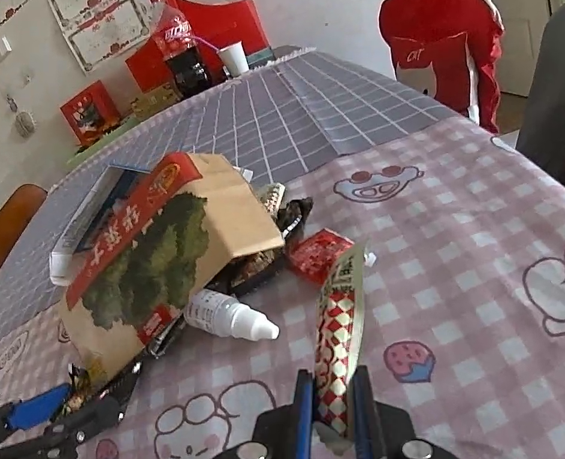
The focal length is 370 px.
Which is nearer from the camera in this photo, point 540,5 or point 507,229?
point 507,229

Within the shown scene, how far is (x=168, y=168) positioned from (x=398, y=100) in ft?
0.938

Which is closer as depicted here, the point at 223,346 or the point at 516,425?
the point at 516,425

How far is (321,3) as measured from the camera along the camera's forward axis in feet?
3.800

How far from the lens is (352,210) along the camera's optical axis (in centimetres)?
26.3

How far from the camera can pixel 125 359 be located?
21.0cm

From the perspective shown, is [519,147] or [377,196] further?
[519,147]

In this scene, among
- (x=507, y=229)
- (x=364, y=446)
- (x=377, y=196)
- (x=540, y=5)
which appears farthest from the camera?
(x=540, y=5)

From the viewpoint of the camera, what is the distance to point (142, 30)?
1.097 metres

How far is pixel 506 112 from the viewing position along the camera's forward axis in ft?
5.869

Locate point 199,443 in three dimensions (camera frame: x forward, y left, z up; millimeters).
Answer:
(164, 46, -107)

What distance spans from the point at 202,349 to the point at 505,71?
8.055 feet

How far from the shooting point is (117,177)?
0.281 metres

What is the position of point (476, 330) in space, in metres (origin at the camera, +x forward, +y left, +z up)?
(0.152, -0.092, -0.046)

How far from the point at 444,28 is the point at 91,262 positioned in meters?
0.928

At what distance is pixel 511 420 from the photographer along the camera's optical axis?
0.113m

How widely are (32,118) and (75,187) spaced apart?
695mm

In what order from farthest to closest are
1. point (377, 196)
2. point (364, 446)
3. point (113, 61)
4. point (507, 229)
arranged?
1. point (113, 61)
2. point (377, 196)
3. point (507, 229)
4. point (364, 446)

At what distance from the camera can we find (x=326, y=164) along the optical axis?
33.4 cm

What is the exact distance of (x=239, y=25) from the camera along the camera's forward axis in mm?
986

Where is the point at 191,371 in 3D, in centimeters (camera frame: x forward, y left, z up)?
(20.5, 5.6, -8.3)

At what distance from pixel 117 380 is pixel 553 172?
852mm

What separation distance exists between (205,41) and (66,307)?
94.9cm
